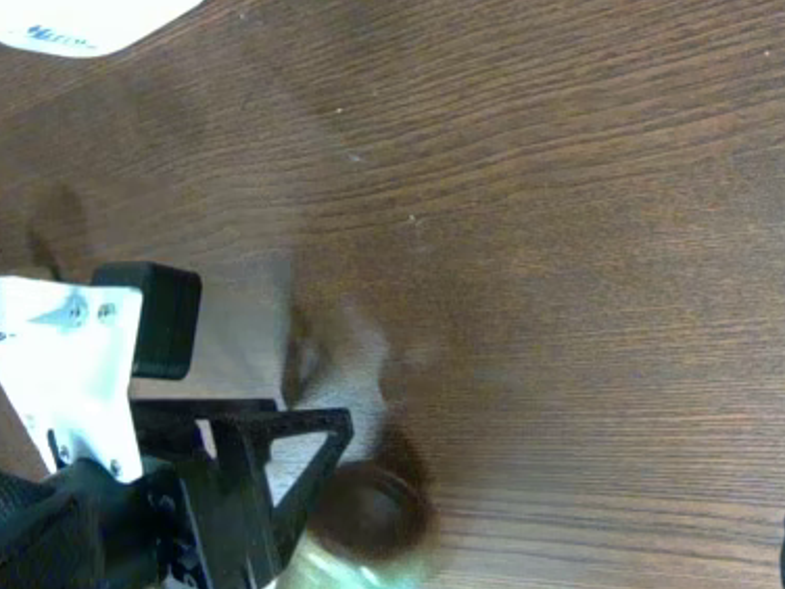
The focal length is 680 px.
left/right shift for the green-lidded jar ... Left by 3.9 centimeters
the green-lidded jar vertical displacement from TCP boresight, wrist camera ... Down by 17.7 centimeters
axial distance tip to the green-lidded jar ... 14.9 centimeters
